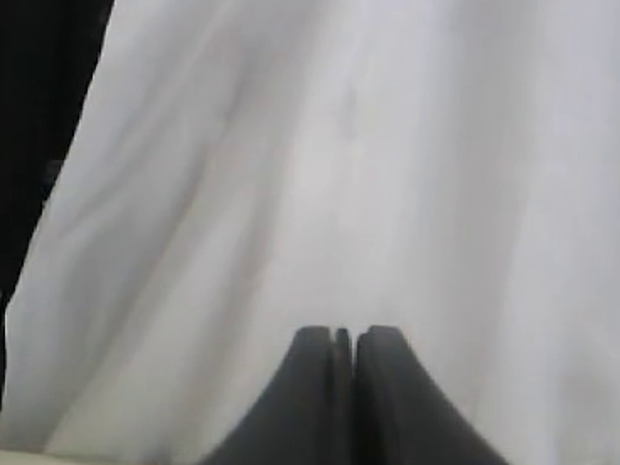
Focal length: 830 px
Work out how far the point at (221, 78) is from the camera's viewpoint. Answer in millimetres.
approx. 643 mm

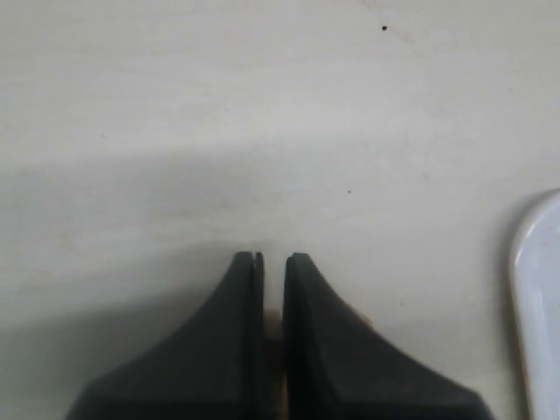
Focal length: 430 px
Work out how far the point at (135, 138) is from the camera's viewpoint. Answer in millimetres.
approx. 155 mm

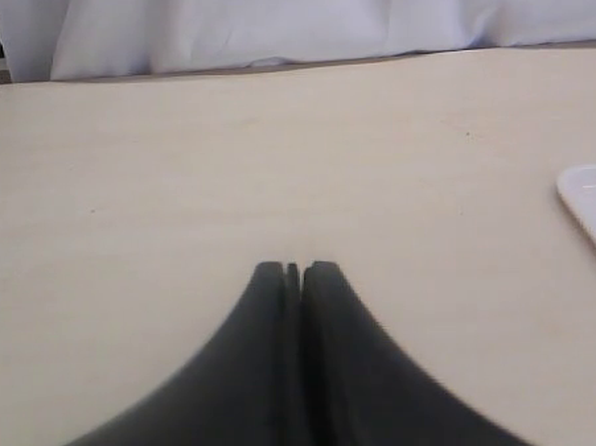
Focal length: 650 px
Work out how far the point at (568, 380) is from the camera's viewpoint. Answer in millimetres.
approx. 337 mm

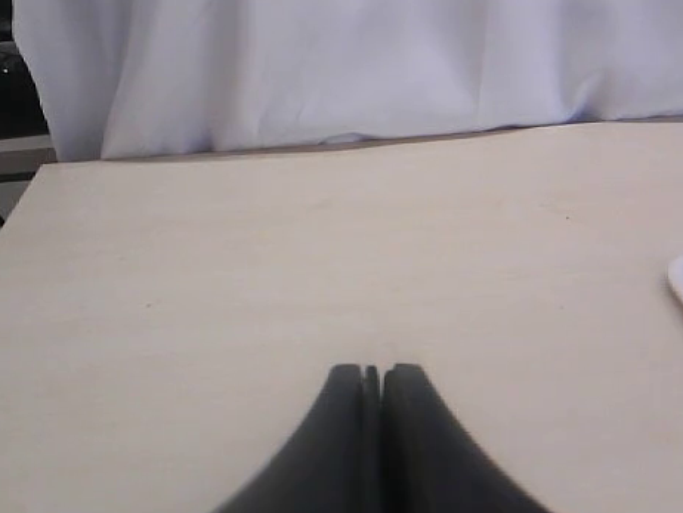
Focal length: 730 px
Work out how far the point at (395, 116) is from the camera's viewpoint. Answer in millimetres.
approx. 664 mm

